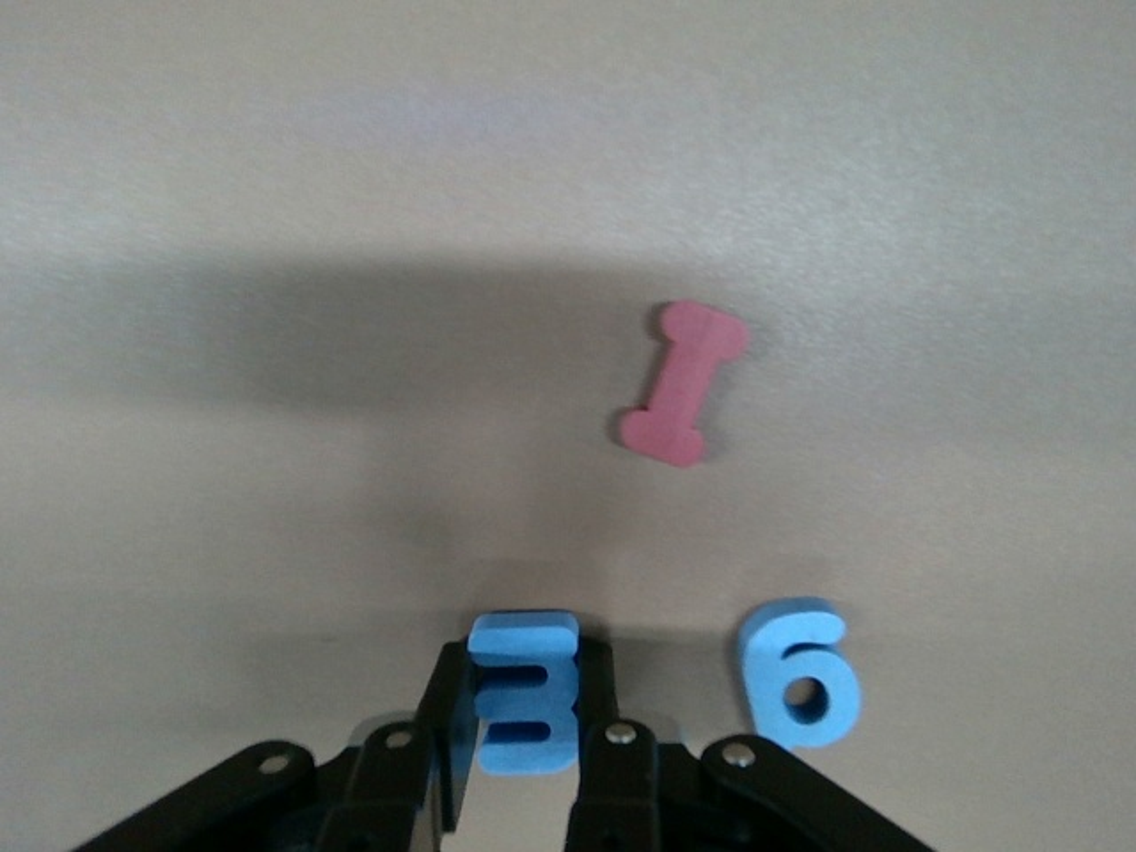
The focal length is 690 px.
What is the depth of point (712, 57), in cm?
13.1
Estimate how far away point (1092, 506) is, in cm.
14.4
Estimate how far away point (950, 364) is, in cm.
14.0
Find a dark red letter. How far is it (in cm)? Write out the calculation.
Pixel: (684, 380)
Endpoints: (655, 458), (709, 306)
Size in pixels = sqrt((709 - 655)**2 + (458 - 306)**2) = 161 px
Actual size ~ 3.2 cm
Distance = focal length * actual size / size in pixels = 690 * 3.2 / 161 = 13.7 cm
